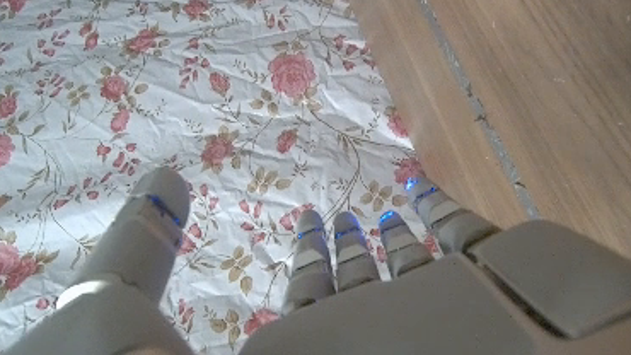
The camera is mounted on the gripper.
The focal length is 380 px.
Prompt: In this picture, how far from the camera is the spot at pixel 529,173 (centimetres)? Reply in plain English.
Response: Along the camera's viewing axis, the spot at pixel 529,173 is 26.4cm out.

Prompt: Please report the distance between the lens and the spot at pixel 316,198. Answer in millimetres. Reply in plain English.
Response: In this image, the depth of the spot at pixel 316,198 is roughly 569mm.

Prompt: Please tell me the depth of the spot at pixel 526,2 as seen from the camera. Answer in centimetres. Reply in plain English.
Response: The spot at pixel 526,2 has a depth from the camera of 20.8cm.

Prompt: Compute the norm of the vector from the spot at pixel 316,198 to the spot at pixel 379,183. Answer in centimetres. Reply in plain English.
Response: distance from the spot at pixel 316,198 to the spot at pixel 379,183 is roughly 9.6cm

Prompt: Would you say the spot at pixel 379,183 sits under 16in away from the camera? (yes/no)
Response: no

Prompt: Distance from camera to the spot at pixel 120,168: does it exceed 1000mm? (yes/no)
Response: no

